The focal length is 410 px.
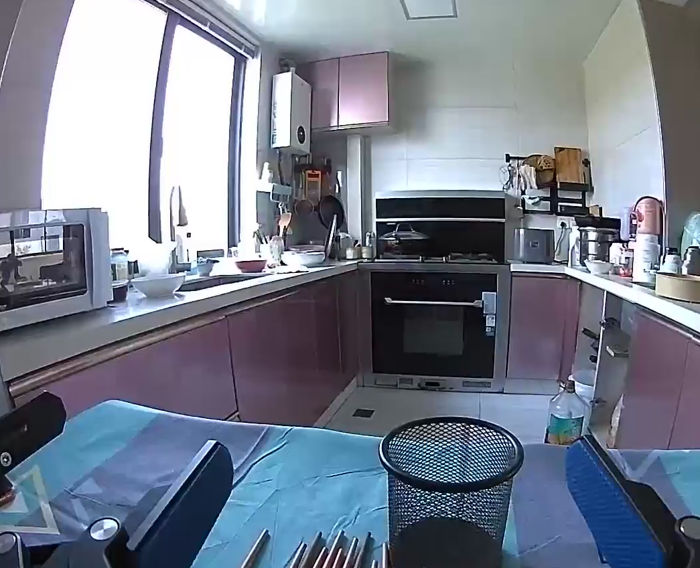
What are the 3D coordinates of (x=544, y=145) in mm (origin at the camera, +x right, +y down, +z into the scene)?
(1332, -1017, 2560)

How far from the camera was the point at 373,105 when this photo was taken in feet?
8.661

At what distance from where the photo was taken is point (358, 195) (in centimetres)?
291.4

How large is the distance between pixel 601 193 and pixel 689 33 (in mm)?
1277

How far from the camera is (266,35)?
89.53 inches

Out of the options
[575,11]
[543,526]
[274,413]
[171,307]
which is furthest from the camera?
[575,11]

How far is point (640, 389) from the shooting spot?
3.350ft

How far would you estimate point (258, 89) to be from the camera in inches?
93.51

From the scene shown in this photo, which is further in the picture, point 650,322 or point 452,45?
point 452,45

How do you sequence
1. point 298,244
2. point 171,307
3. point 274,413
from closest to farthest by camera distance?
point 171,307 → point 274,413 → point 298,244

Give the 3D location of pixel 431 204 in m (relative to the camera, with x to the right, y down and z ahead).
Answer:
(0.543, -0.551, 2.743)

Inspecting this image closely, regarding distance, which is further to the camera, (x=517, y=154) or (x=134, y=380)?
(x=517, y=154)

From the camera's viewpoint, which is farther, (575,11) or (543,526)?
(575,11)

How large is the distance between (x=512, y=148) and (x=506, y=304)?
117.8cm

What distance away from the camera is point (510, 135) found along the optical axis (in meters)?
2.621

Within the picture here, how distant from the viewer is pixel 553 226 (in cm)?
258.8

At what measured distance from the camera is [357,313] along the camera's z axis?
2512 mm

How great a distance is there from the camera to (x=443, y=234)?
267.8 cm

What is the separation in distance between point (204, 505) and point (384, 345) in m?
2.462

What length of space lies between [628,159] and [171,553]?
7.688ft

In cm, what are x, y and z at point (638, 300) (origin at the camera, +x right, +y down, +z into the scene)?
(88.3, 2.8, 104.5)

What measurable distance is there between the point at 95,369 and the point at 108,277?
0.337 metres

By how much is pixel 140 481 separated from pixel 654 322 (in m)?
1.254
